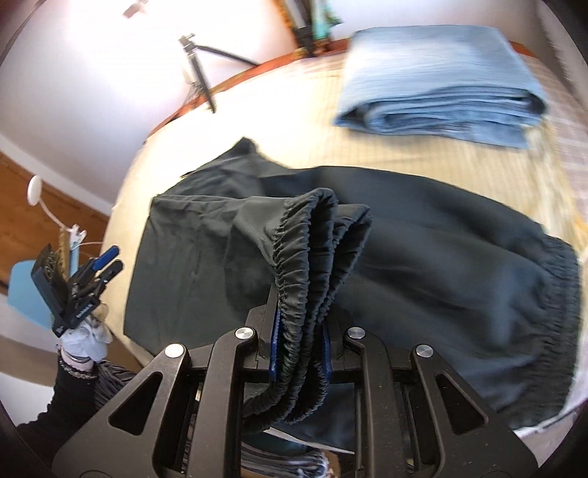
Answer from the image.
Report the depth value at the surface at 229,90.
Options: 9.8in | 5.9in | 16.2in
16.2in
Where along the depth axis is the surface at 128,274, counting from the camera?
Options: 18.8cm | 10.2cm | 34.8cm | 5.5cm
34.8cm
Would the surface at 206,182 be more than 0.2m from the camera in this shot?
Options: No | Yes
Yes
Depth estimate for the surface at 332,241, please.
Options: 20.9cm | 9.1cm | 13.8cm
9.1cm
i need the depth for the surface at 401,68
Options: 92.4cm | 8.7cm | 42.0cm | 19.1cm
19.1cm
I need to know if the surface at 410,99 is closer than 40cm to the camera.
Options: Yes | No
Yes
